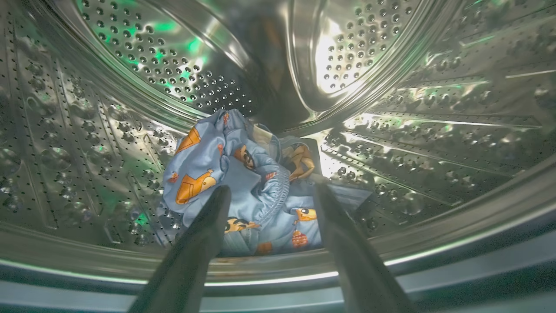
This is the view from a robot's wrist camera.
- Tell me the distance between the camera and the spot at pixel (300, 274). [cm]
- I'd estimate 16.6 cm.
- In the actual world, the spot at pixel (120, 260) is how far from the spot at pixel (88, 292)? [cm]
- It's about 3.1 cm.
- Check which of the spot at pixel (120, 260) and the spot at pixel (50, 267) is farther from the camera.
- the spot at pixel (120, 260)
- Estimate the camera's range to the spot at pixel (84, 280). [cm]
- The camera is 14.4 cm from the spot at pixel (84, 280).
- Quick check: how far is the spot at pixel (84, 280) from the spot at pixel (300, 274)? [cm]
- I get 15.8 cm.
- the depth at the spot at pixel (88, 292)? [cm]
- Looks like 13.9 cm.
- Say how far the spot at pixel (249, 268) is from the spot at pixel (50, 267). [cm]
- That's roughly 14.0 cm.
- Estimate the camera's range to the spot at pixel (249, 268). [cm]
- Roughly 17.6 cm.
